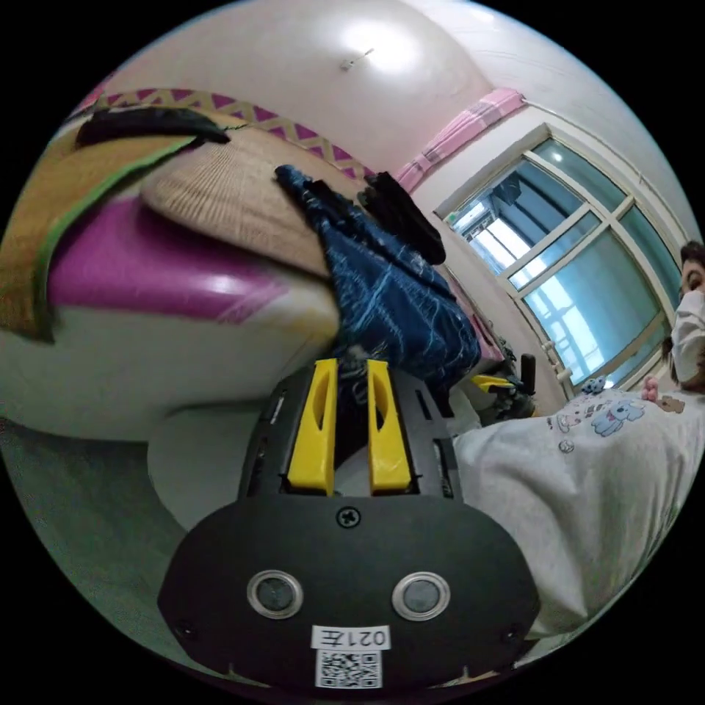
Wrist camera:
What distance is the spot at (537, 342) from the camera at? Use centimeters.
About 106.8 cm

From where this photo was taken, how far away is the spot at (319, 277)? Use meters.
About 0.209 m

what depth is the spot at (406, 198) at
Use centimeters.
About 62.0 cm

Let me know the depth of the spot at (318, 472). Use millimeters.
About 63 mm

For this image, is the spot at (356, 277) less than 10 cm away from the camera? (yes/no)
No

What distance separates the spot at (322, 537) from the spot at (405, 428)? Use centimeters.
About 5.1 cm

